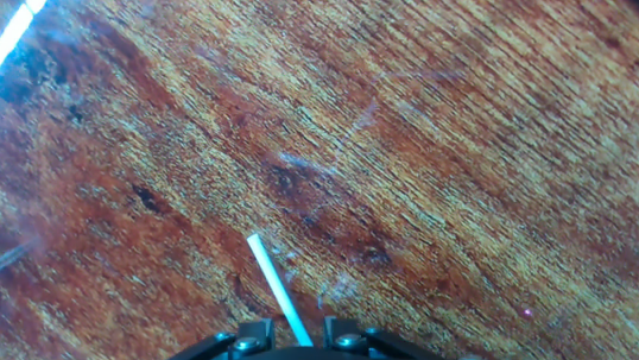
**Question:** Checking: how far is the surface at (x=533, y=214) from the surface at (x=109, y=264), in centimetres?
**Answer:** Approx. 21.2 centimetres.

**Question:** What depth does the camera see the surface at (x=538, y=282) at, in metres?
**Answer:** Approx. 0.255 metres.

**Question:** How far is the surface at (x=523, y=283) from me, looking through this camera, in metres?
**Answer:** Approx. 0.256 metres.

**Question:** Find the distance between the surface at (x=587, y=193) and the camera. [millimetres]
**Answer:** Approx. 247 millimetres.

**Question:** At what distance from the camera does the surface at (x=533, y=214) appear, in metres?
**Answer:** Approx. 0.250 metres.

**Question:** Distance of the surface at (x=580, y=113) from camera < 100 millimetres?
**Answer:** No.

